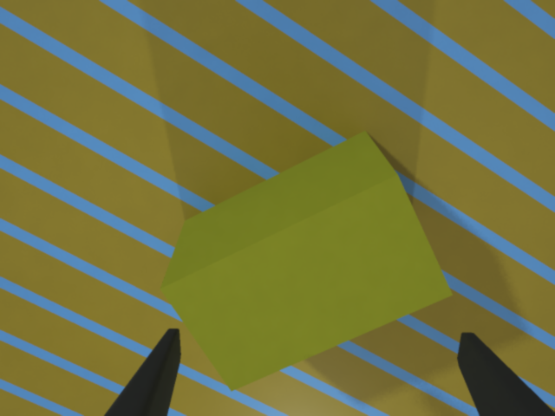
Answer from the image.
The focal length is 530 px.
- planar end effector move to the block (cm; count right and up as positive): (-0.3, 0.3)
- sideways move to the spot at pixel (33, 152) (cm; use signs: + is right): -9.6
- finger-to-spot at pixel (54, 415) gap (cm): 16.4
- lateral correction for the spot at pixel (404, 49): right
- TCP approach offset of the block (cm): 3.3
- the spot at pixel (404, 49) vertical offset from gripper line, end-effector frame (cm; positive means up): 5.6
- forward gap from the fingertips along the approach axis to the spot at pixel (404, 49) (cm): 8.4
